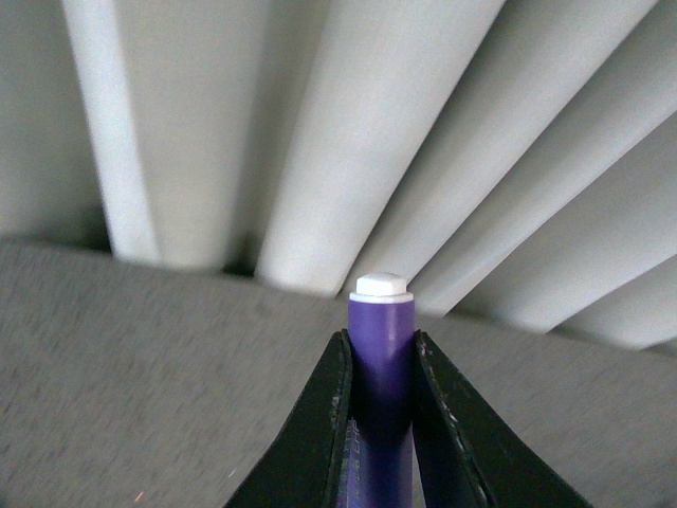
Which one is more distant from the lens: the spot at pixel column 63, row 356 or the spot at pixel column 383, row 162?
Answer:
the spot at pixel column 63, row 356
Identify the one closer to the camera: the spot at pixel column 147, row 362 or the spot at pixel column 92, row 468.
Answer:
the spot at pixel column 92, row 468
Say whether the spot at pixel column 511, row 448 is located less than 3 centimeters from the camera that shot this. Reply YES or NO.
Answer:
NO
At what distance from the camera does the spot at pixel column 203, row 469 appear (cm)?
Answer:
roughly 27.7 centimeters
